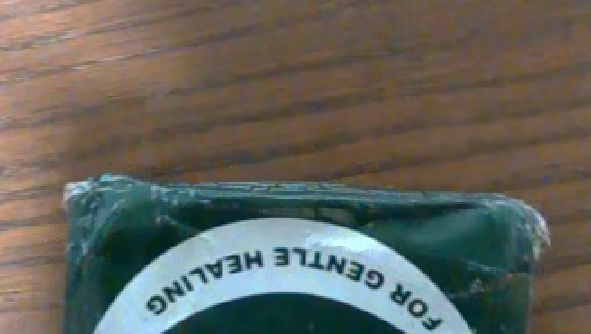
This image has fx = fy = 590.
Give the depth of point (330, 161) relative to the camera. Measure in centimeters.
10.1cm.
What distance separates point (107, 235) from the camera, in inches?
Looks like 3.1in.
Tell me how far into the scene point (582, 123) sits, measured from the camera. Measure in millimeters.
98mm or so.
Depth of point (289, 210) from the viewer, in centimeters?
That's 7.8cm.
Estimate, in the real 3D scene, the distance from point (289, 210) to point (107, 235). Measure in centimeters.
I'd say 2.5cm.
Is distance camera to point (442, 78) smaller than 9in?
Yes.
